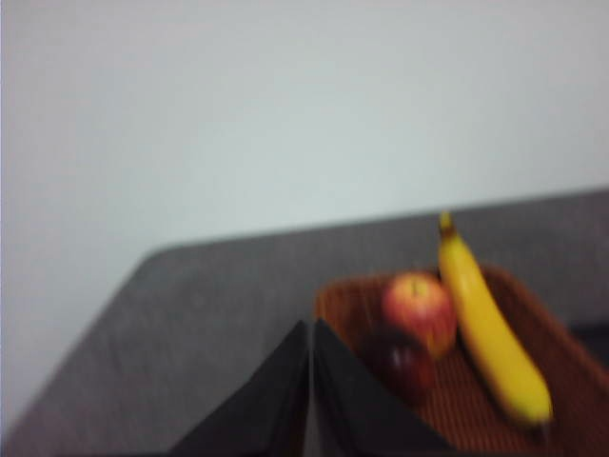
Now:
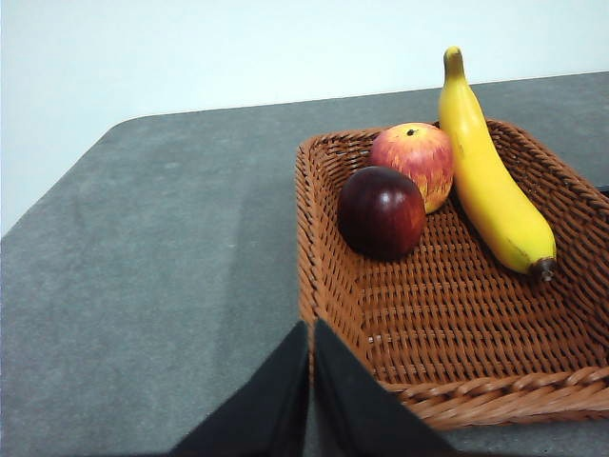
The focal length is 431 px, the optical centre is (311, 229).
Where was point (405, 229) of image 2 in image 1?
[417, 388]
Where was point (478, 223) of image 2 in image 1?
[482, 375]
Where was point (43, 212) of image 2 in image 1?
[83, 356]
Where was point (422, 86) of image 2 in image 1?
[422, 208]
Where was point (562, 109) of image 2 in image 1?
[553, 239]
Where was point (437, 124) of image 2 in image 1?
[438, 272]
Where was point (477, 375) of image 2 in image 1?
out of view
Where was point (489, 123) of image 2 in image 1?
[484, 272]
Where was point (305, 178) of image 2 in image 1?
hidden
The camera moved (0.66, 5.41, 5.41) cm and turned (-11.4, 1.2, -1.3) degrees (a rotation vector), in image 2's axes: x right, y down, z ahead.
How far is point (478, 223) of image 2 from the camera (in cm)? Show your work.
Match in image 1: (482, 375)
Lens distortion: small
Corrected for the turn = (482, 375) rotated by (11.4, -1.2, 1.3) degrees = (462, 287)
Disparity in y = 287 - 223 = 64 px
Pixels from centre = 287 - 229 = 58 px
Depth = (focal length * move down - pixels from centre * move ahead) / disparity = (431 * 5.41 - 58 * 5.41) / 64 = (2331.71 - 313.78) / 64 = 2017.93 / 64 = 31.5 cm
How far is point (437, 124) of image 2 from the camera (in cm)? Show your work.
Match in image 1: (438, 272)
Lens distortion: small
Corrected for the turn = (438, 272) rotated by (11.4, -1.2, 1.3) degrees = (428, 189)
Disparity in y = 189 - 124 = 65 px
Pixels from centre = 189 - 229 = -40 px
Depth = (focal length * move down - pixels from centre * move ahead) / disparity = (431 * 5.41 - (-40) * 5.41) / 65 = (2331.71 - (-216.4)) / 65 = 2548.11 / 65 = 39.2 cm
